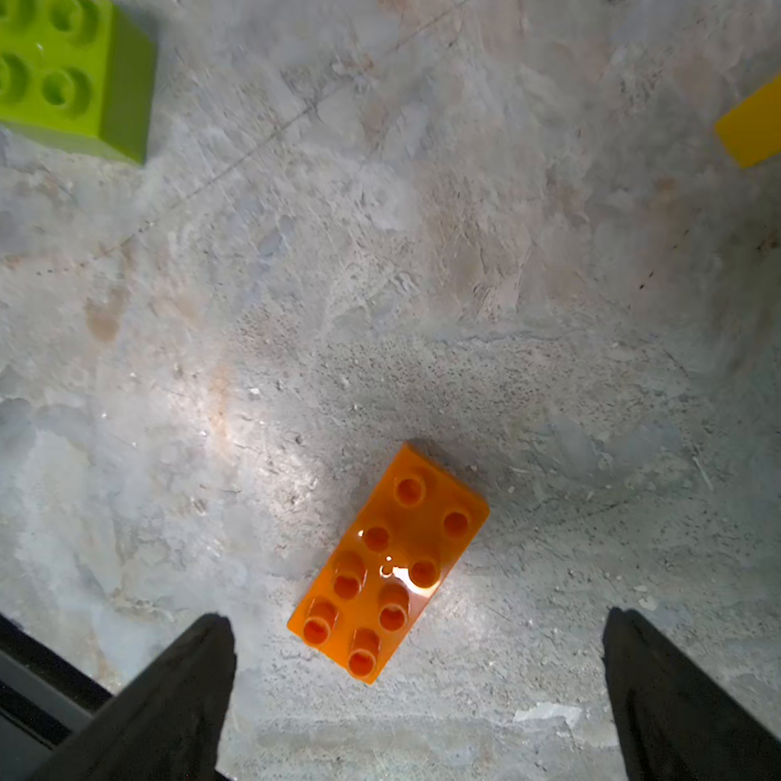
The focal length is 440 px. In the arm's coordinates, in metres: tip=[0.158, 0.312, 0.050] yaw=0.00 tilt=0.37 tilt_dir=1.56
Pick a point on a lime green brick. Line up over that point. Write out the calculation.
Lime green brick: pixel (66, 66)
Spot straight below the gripper: (411, 561)
Gap right in the picture: about -0.088 m
Gap up in the picture: about 0.122 m
Picture right, in the arm's axes = (cos(yaw), sin(yaw)) = (cos(0.00), sin(0.00)) = (1.000, 0.000)
Picture up, in the arm's axes = (-sin(yaw), cos(yaw)) = (0.000, 1.000)
Move = gap right * picture right + gap up * picture up = -0.088 * (1.000, 0.000) + 0.122 * (0.000, 1.000) = (-0.088, 0.122) m
New position = tip + move = (0.158, 0.312) + (-0.088, 0.122) = (0.070, 0.434) m
Distance to move = sqrt((-0.088)^2 + 0.122^2) = 0.150 m
Already lined up (within 0.02 m)? 0.150 >= 0.02, so no
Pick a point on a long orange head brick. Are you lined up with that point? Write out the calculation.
Long orange head brick: pixel (422, 516)
Spot straight below the gripper: (411, 561)
Gap right in the picture: about 0.003 m
Gap up in the picture: about 0.012 m
Picture right, in the arm's axes = (cos(yaw), sin(yaw)) = (cos(0.00), sin(0.00)) = (1.000, 0.000)
Picture up, in the arm's axes = (-sin(yaw), cos(yaw)) = (0.000, 1.000)
Move = gap right * picture right + gap up * picture up = 0.003 * (1.000, 0.000) + 0.012 * (0.000, 1.000) = (0.003, 0.012) m
New position = tip + move = (0.158, 0.312) + (0.003, 0.012) = (0.161, 0.324) m
Distance to move = sqrt(0.003^2 + 0.012^2) = 0.012 m
Lined up (within 0.02 m)? 0.012 < 0.02, so yes
